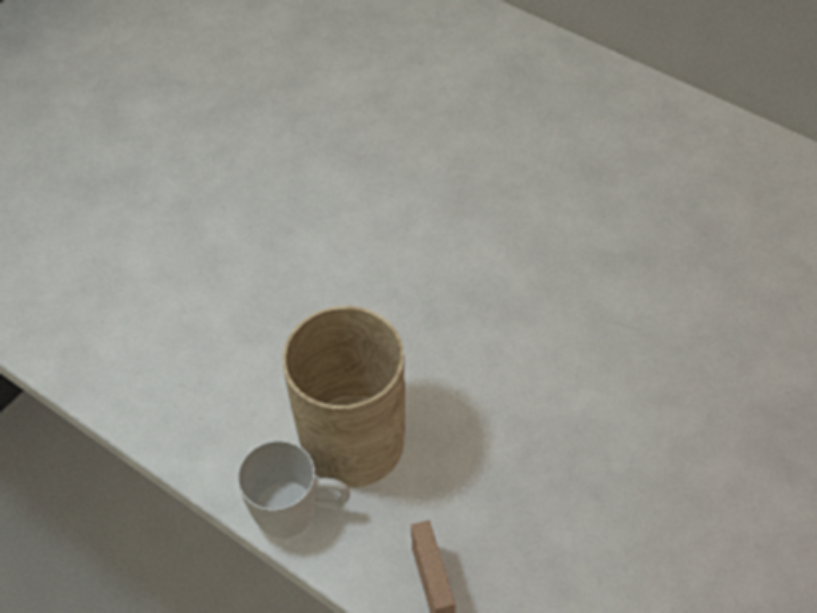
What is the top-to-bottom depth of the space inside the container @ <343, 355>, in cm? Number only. 17
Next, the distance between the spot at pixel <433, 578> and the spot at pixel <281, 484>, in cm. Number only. 22
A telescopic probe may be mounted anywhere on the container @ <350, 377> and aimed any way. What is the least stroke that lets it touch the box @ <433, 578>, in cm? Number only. 8
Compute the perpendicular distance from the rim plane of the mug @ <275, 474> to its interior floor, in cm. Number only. 8
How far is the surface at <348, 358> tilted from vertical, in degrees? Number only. 1
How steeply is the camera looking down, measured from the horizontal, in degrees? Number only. 55
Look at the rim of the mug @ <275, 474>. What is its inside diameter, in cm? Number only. 8
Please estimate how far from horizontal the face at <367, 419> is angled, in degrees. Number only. 90
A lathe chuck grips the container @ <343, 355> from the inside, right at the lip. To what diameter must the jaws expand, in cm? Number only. 11
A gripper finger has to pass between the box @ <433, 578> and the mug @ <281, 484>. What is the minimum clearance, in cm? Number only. 7
